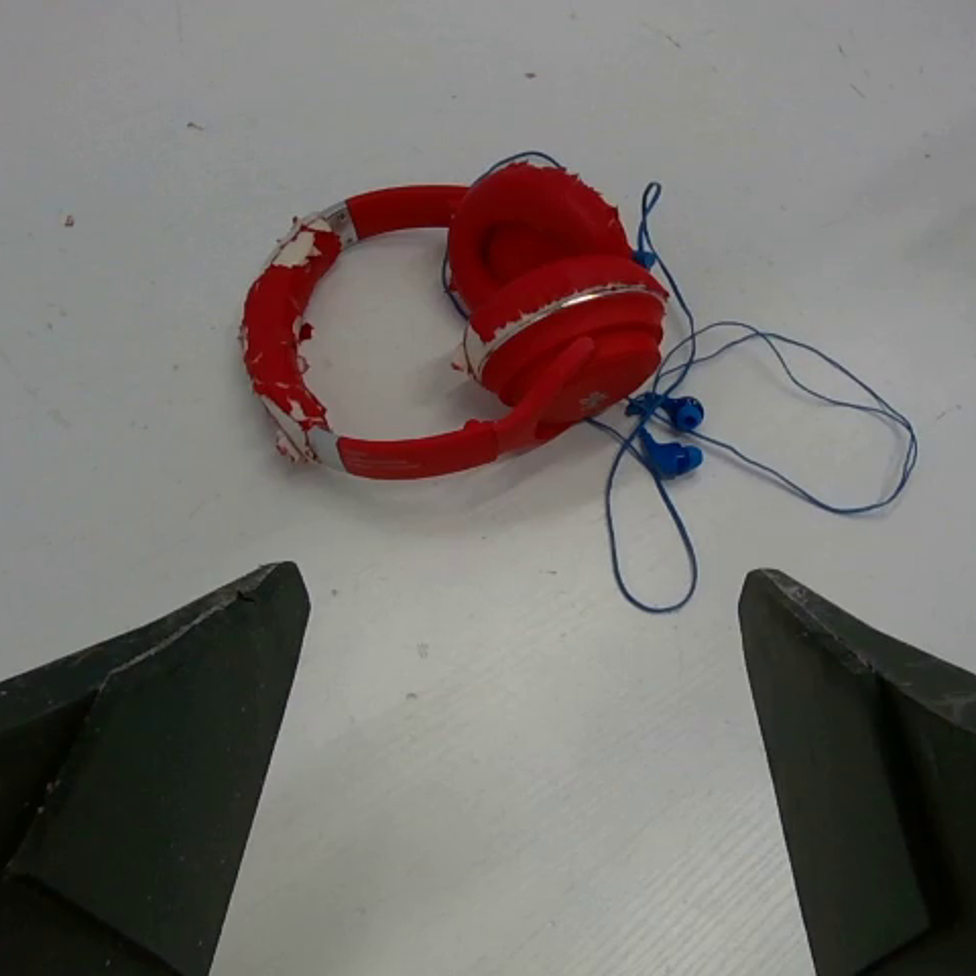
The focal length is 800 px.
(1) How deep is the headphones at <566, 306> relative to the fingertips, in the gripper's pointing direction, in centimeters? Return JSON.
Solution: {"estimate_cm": 18.7}
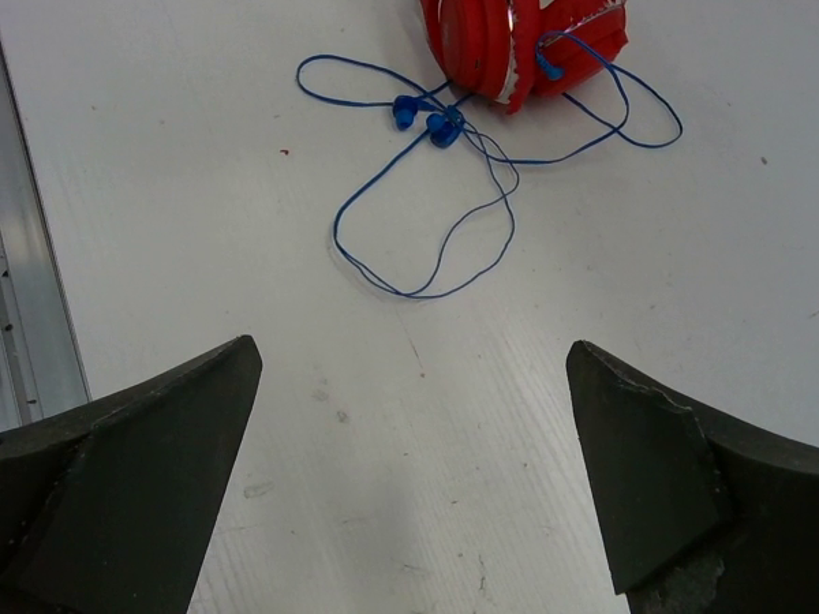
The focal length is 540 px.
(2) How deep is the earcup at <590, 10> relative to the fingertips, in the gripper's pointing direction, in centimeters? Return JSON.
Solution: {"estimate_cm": 24.9}
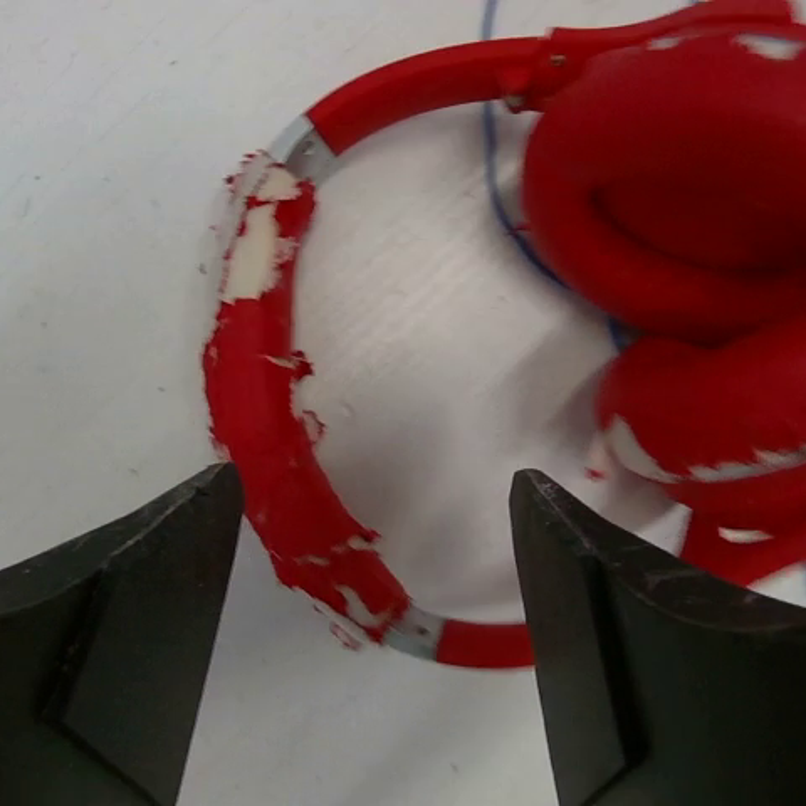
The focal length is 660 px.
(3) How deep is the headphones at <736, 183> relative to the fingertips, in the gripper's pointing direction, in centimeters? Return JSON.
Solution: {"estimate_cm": 4.0}
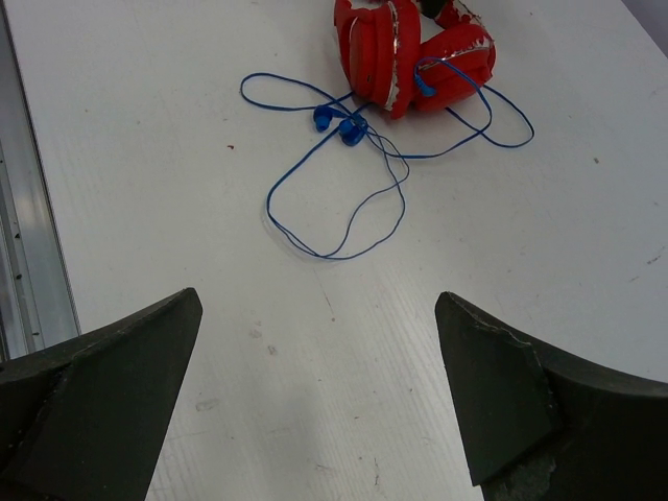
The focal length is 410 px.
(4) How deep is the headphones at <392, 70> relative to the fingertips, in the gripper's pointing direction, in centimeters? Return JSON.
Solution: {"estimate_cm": 23.1}
